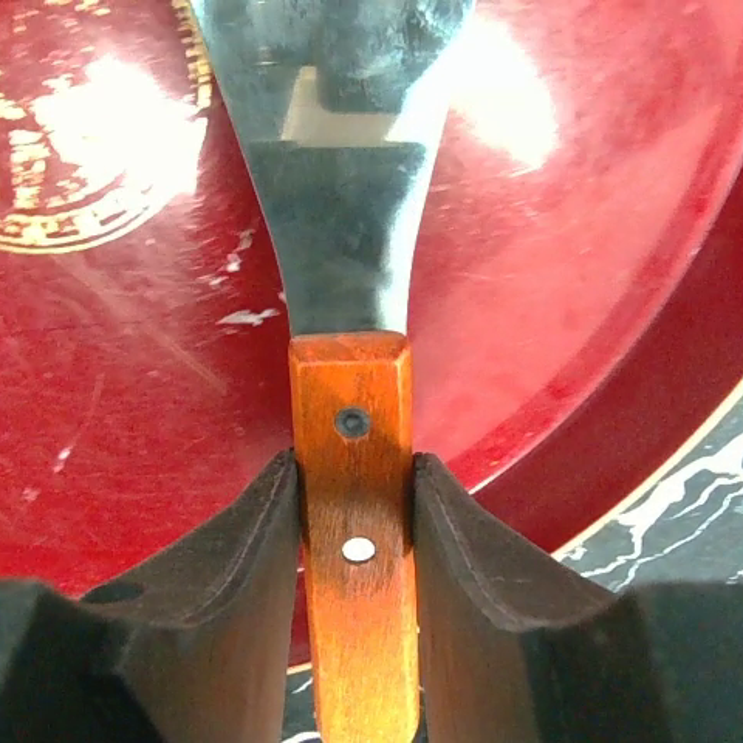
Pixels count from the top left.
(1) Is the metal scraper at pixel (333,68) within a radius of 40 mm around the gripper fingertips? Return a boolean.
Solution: False
